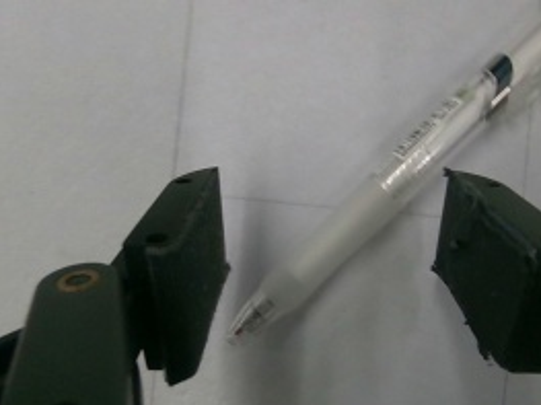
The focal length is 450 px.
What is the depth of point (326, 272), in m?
0.119
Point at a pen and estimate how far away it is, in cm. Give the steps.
Location: (391, 186)
Edges: (408, 137), (438, 171)
Size in pixels = sqrt((438 - 408)^2 + (171 - 137)^2) = 45 px
Physical size ≈ 1.2 cm
Depth = focal length * physical size / size in pixels = 450 * 1.2 / 45 = 12.0 cm
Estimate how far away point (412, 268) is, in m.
0.118
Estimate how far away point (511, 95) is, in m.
0.115
